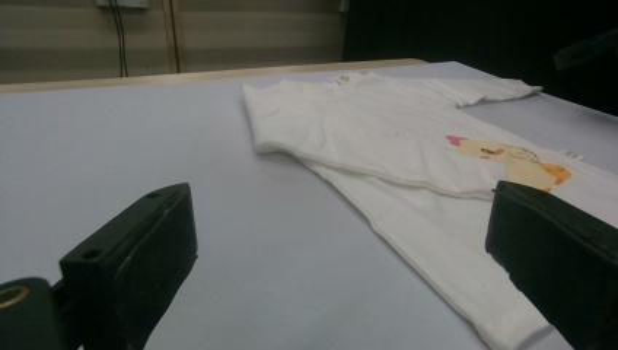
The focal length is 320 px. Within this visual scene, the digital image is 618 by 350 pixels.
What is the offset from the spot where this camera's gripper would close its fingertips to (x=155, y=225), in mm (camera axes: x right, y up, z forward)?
(-44, -4, -43)

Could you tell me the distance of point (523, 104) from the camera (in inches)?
19.41

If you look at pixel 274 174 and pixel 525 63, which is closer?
pixel 274 174

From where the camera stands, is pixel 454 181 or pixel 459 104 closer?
pixel 454 181

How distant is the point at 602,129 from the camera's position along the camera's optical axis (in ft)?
1.44

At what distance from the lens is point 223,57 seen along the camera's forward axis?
1.51 m

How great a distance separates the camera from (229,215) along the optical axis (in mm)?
217

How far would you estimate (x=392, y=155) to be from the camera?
302 mm

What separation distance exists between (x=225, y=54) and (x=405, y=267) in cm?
152.6

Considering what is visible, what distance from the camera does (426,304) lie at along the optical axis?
0.577 feet

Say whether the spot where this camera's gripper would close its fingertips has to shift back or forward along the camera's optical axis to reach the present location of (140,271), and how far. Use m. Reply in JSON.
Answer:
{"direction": "back", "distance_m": 0.049}

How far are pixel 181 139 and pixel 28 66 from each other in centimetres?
123.0

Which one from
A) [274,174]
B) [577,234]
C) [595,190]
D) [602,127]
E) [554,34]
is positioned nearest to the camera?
[577,234]

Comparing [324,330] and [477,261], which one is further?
[477,261]

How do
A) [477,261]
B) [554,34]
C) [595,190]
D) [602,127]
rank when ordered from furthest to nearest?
[554,34] → [602,127] → [595,190] → [477,261]

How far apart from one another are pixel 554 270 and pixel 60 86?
1.717 ft

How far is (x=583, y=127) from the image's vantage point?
437 millimetres

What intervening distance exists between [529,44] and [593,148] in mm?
506

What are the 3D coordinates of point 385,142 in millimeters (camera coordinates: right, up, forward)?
(78, 34, 324)

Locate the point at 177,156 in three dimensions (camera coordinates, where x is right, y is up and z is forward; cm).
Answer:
(-11.2, 1.6, 26.6)

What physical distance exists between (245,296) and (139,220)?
0.11 m

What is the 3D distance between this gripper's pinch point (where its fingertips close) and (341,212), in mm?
120

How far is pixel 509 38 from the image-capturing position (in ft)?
2.67

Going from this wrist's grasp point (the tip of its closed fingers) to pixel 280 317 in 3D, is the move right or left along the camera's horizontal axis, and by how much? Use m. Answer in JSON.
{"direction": "left", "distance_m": 0.024}

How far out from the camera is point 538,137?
393 mm

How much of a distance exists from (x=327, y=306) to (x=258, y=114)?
0.684ft

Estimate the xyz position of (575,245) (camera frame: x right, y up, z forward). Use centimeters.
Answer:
(5.5, -1.5, 6.6)
